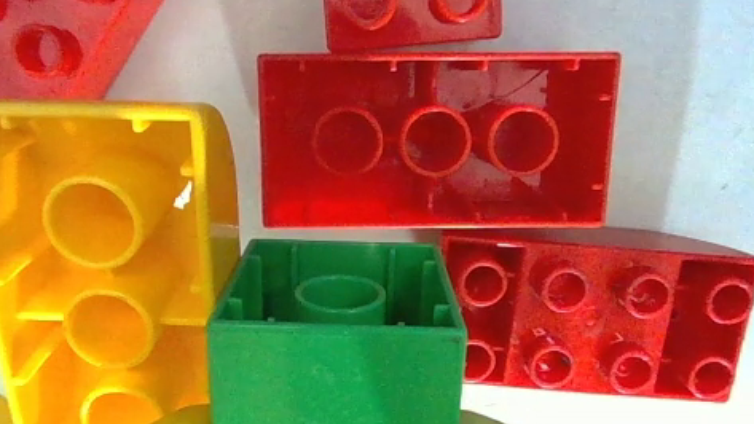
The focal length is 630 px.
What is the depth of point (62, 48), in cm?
11.0
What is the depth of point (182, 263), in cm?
9.7
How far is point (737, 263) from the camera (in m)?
0.121
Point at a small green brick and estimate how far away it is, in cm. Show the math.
Location: (337, 338)
Edges: (212, 404), (459, 412)
Span in pixels = √((459 − 212)² + (412 − 404)²) = 247 px
Physical span ≈ 3.0 cm
Depth = focal length × physical span ÷ span in pixels = 630 × 3.0 ÷ 247 = 7.7 cm
